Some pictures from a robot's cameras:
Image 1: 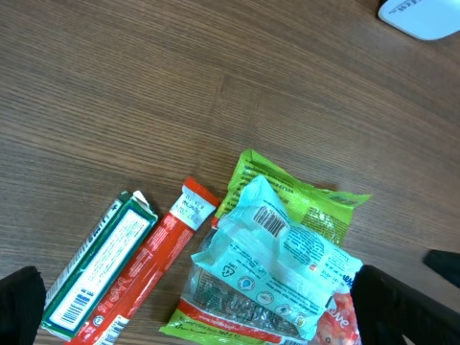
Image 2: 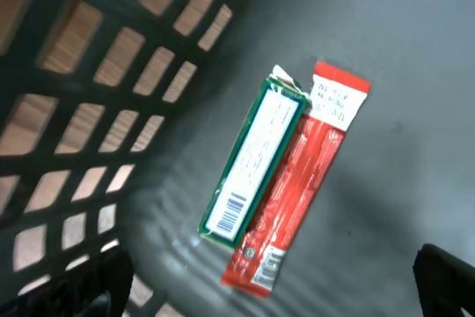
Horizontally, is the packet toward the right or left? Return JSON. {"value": "right"}
